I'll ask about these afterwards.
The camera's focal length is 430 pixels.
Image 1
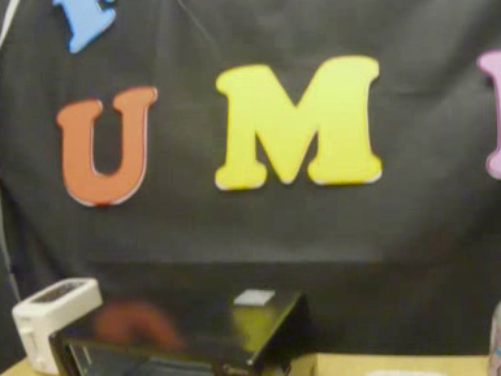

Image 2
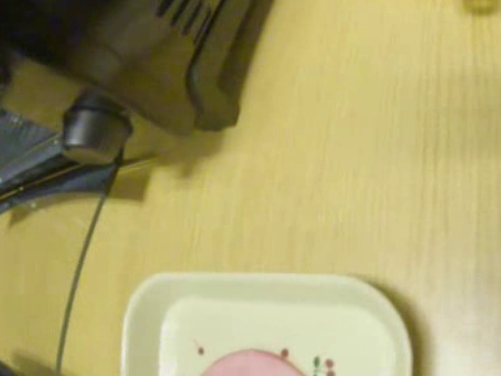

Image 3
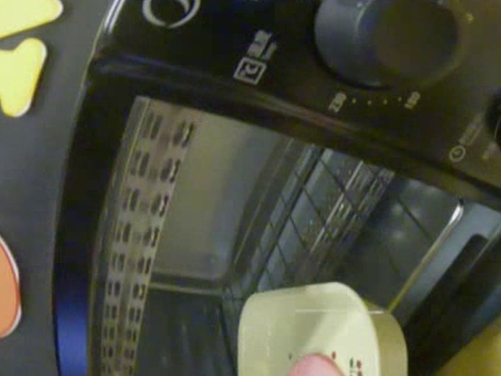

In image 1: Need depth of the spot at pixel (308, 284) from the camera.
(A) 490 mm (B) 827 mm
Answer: B
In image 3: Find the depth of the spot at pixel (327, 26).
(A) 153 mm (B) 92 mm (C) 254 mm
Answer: B
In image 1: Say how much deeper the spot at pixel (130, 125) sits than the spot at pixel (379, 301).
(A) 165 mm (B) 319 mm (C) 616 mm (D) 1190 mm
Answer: A
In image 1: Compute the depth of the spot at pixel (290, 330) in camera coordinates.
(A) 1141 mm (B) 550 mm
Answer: B
